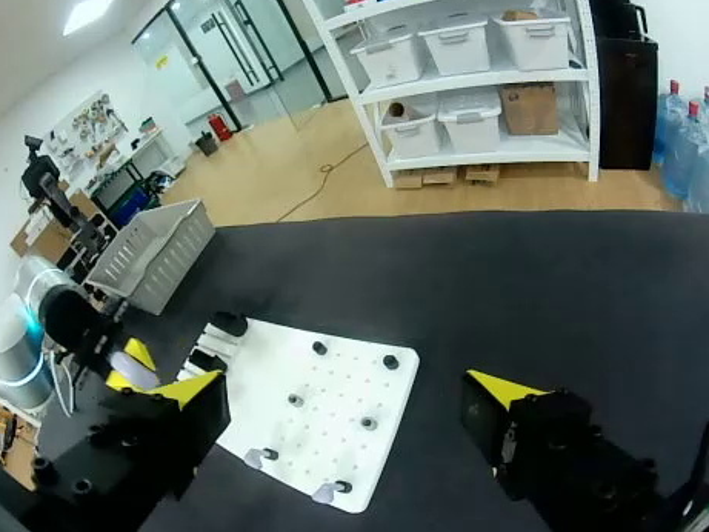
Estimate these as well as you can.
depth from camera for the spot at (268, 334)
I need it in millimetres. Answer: Estimated at 371 mm.
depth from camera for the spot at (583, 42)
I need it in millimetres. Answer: Estimated at 809 mm.
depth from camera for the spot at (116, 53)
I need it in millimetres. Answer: Estimated at 2969 mm.
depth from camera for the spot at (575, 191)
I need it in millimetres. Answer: Estimated at 1276 mm.
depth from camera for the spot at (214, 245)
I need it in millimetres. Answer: Estimated at 588 mm.
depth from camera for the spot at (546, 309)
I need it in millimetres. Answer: Estimated at 262 mm.
